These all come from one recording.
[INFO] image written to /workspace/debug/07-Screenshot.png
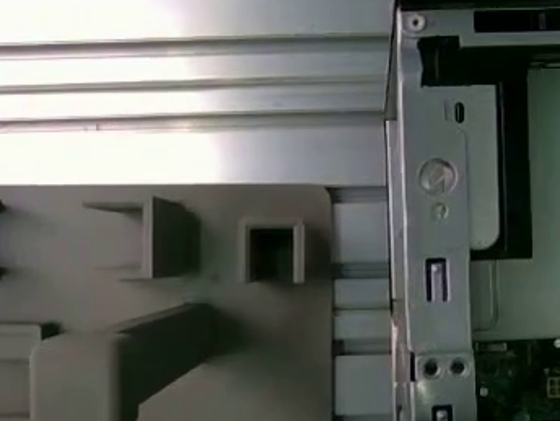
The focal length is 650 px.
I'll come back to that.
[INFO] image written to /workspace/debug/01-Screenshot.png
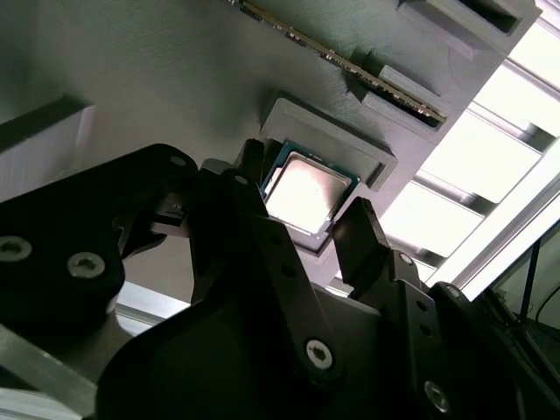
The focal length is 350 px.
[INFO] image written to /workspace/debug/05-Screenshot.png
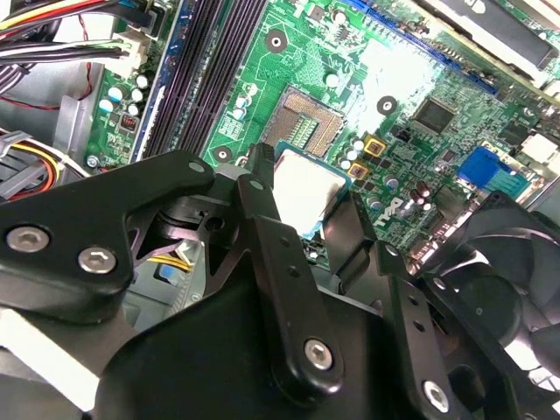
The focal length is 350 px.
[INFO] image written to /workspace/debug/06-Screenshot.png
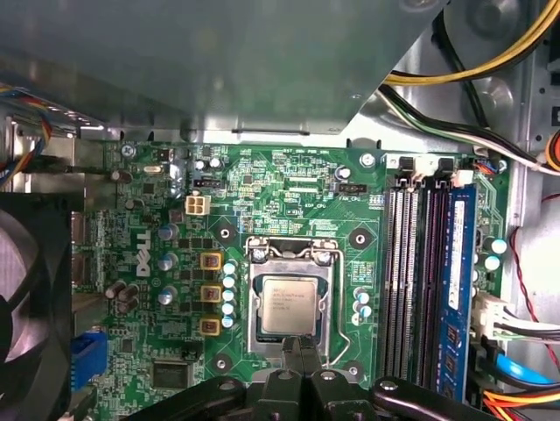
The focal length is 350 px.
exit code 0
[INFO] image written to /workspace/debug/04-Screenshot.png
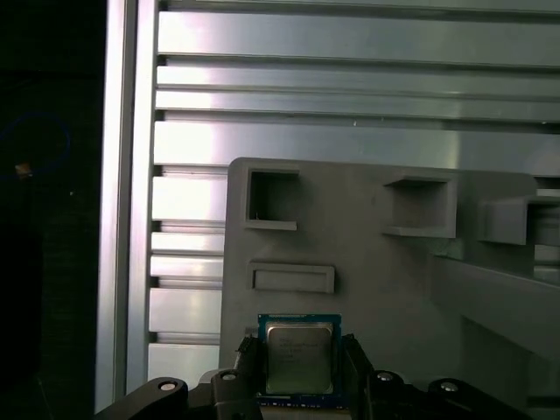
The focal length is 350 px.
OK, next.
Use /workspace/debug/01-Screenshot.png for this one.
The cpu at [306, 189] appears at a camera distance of 152 mm.
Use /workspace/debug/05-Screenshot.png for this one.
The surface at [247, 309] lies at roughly 73 mm from the camera.
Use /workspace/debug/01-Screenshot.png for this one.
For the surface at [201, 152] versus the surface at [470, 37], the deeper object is the surface at [201, 152].
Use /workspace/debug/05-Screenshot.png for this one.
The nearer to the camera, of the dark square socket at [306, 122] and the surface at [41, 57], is the surface at [41, 57].
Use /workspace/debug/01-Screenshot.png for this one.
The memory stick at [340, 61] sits 112 mm from the camera.
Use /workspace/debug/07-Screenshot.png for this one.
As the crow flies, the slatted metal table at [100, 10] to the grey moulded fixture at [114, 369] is 228 mm.
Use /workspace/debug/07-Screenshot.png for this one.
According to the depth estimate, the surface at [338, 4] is 345 mm from the camera.
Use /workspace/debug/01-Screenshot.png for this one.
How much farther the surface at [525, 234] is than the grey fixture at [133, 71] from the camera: 48 mm.
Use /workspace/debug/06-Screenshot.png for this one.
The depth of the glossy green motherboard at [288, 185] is 194 mm.
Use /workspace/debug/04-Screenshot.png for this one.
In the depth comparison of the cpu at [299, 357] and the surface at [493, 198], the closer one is the cpu at [299, 357].
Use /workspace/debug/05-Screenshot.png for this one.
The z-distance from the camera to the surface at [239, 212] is 100 mm.
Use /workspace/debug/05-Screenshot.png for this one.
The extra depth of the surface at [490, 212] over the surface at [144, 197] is 93 mm.
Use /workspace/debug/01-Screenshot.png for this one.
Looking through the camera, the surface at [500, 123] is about 157 mm away.
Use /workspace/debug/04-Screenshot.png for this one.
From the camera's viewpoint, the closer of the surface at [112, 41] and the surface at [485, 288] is the surface at [485, 288].
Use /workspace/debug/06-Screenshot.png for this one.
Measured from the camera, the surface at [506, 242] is 201 mm away.
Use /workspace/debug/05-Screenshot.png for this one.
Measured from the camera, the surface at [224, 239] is 111 mm away.
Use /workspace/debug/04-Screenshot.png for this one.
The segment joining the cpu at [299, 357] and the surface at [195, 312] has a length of 122 mm.
